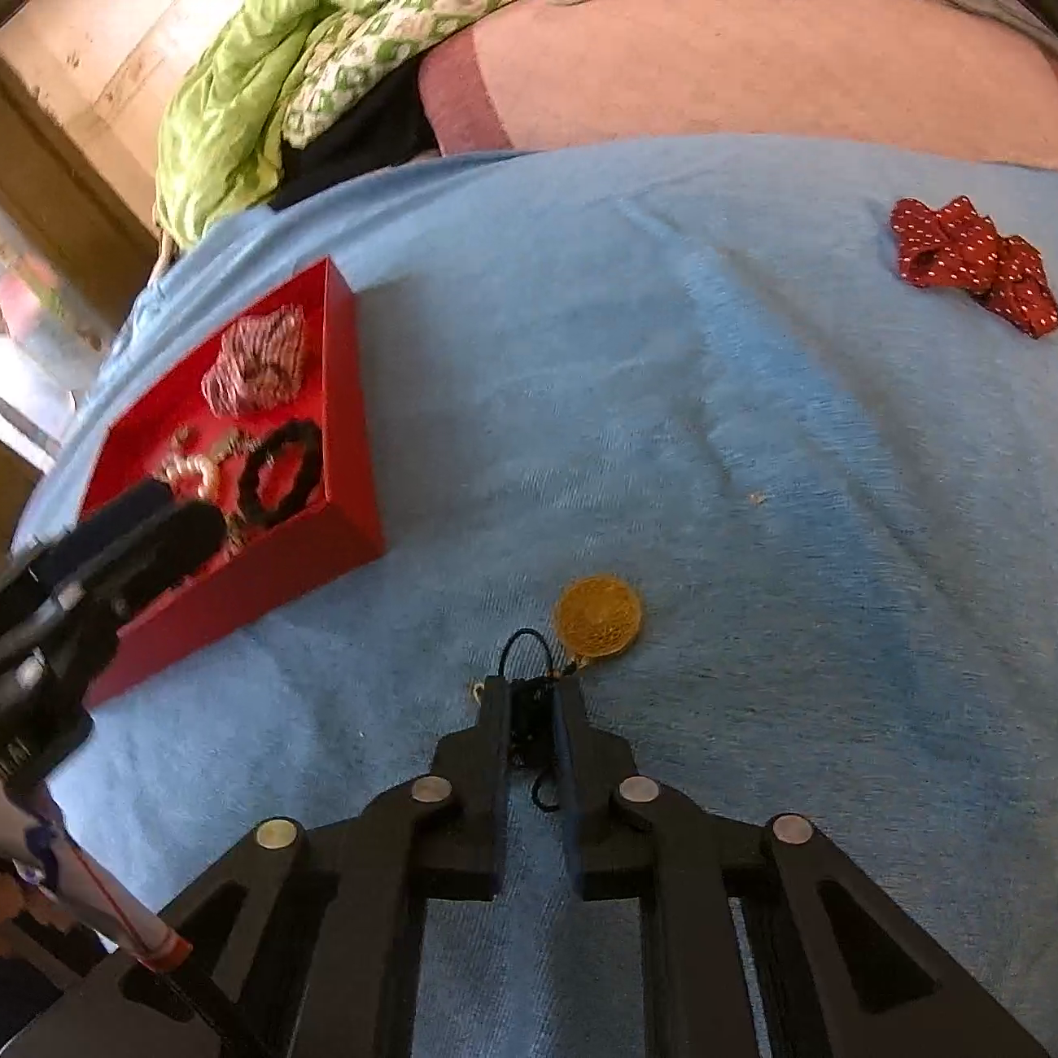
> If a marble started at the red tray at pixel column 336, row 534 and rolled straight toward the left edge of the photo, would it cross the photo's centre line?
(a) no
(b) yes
(a) no
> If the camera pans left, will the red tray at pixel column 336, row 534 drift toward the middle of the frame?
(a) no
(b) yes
(b) yes
